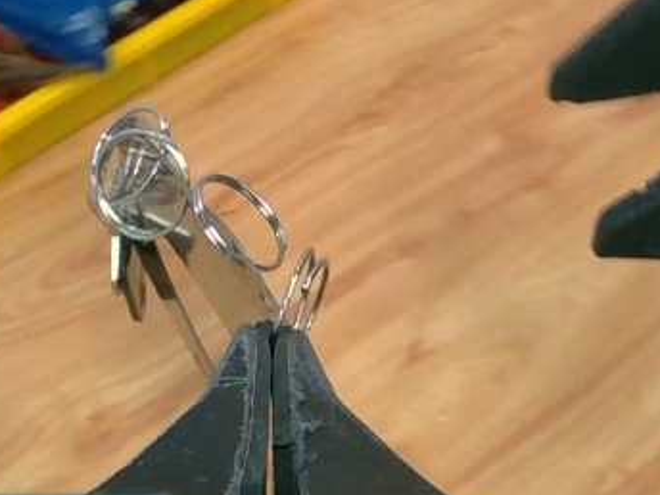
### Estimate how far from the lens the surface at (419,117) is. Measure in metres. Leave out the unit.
0.611

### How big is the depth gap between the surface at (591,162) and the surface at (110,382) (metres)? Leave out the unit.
0.118

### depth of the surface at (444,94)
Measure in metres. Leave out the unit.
0.625

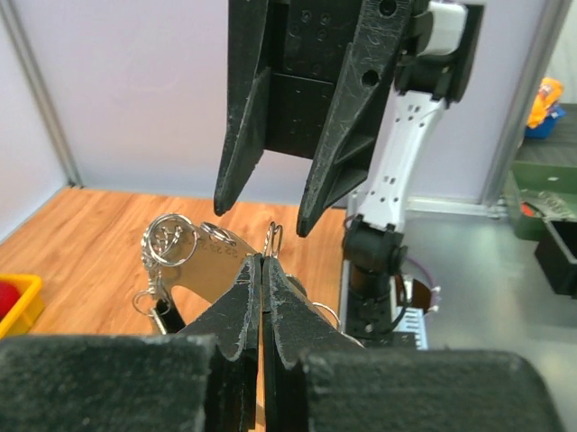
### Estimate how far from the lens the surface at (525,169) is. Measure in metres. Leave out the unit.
0.876

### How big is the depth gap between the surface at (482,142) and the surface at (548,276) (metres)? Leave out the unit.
0.113

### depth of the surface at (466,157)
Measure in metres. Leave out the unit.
0.820

